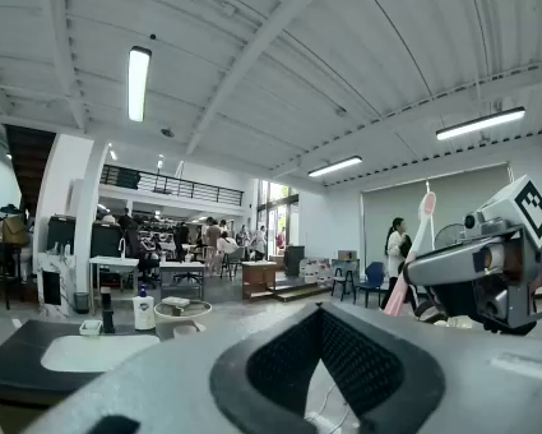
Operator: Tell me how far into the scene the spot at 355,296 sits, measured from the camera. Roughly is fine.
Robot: Approximately 3.4 m.
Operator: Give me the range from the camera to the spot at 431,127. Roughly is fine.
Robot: Close to 2.1 m.
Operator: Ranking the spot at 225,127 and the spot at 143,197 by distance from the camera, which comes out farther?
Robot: I think the spot at 143,197.
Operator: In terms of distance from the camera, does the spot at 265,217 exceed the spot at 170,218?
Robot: nope
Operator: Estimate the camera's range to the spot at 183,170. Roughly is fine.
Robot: Around 6.1 m.
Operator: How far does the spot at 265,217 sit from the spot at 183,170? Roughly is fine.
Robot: The distance is about 3.1 m.
